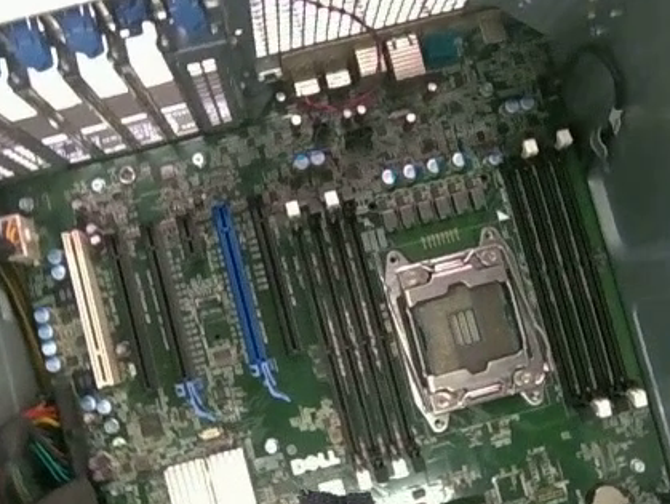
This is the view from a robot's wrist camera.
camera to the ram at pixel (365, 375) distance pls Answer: 34.9 centimeters
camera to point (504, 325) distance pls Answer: 35.5 centimeters
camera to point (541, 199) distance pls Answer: 36.7 centimeters
